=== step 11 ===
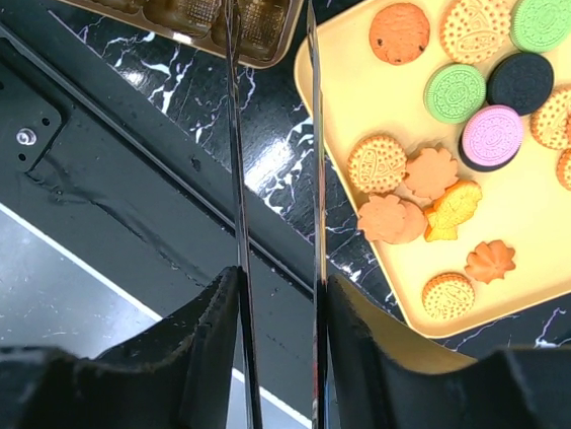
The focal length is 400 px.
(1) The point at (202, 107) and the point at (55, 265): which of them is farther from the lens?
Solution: The point at (55, 265), it's more distant.
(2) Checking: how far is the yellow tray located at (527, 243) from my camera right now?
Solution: 35.7 centimetres.
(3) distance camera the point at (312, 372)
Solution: Roughly 42.1 centimetres from the viewpoint.
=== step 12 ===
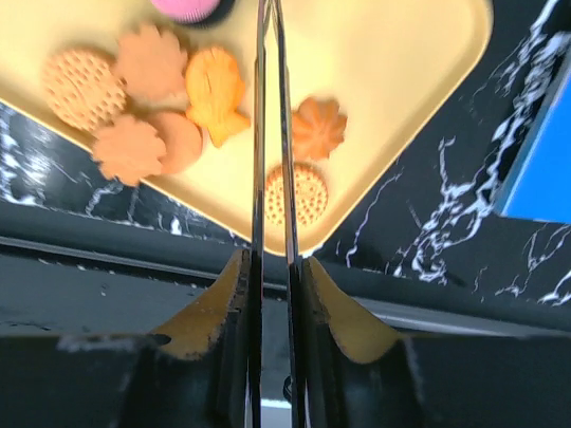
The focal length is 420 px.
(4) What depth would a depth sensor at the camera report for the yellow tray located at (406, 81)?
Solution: 27.9 centimetres or so.
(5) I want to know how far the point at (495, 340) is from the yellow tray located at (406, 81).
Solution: Roughly 27.3 centimetres in a straight line.
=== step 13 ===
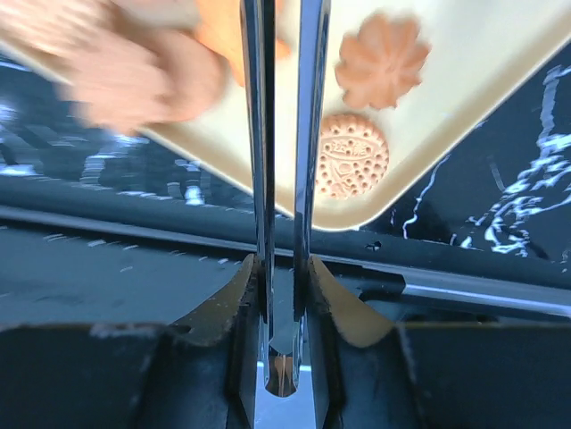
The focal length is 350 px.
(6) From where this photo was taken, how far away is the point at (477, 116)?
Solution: Looks like 18.3 centimetres.
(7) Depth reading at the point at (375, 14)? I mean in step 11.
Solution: The depth is 28.9 centimetres.
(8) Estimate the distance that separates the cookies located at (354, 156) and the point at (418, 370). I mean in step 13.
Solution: approx 16.5 centimetres
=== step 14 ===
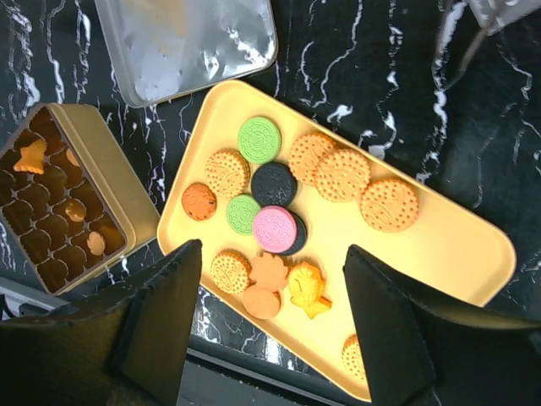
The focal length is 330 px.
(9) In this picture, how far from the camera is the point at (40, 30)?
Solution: About 39.5 centimetres.
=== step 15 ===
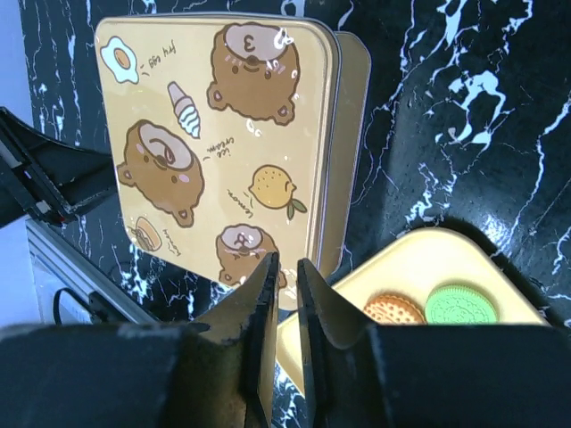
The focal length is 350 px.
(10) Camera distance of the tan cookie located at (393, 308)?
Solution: Depth: 25.0 centimetres.
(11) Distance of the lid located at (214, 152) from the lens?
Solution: That's 23.1 centimetres.
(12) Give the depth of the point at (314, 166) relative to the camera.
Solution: The point at (314, 166) sits about 19.7 centimetres away.
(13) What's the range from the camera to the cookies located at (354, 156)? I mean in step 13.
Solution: I'd estimate 19.0 centimetres.
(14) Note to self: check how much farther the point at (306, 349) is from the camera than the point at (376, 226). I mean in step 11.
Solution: The point at (306, 349) sits 8.1 centimetres further back.
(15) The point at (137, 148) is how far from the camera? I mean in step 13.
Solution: Depth: 19.7 centimetres.
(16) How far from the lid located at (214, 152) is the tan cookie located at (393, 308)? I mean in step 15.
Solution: Estimated: 16.7 centimetres.
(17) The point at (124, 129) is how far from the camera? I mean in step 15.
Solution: It's roughly 26.7 centimetres from the lens.
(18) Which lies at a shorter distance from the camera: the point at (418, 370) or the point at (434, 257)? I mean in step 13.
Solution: That's the point at (418, 370).
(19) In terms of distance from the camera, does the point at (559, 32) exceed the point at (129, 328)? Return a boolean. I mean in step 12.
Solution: False
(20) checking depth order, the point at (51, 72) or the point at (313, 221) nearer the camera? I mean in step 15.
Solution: The point at (313, 221), by the look of it.
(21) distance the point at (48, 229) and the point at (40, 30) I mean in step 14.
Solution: That's roughly 24.1 centimetres.
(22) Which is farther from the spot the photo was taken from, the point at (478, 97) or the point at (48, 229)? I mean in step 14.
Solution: The point at (48, 229) is the more distant one.
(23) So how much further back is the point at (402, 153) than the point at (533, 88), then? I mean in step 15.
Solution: It's 4.7 centimetres deeper.
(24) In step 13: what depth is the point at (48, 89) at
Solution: Its depth is about 17.6 centimetres.
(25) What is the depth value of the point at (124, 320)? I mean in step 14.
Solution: Around 7.5 centimetres.
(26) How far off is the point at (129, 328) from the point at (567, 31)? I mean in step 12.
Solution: approx 39.5 centimetres
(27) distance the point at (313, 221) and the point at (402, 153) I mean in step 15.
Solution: Estimated: 7.6 centimetres.
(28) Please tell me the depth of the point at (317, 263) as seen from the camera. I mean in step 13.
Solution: Looks like 13.0 centimetres.
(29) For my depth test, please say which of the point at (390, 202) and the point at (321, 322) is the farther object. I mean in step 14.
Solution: That would be the point at (321, 322).
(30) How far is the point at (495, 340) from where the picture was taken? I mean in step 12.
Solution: That's 3.4 centimetres.
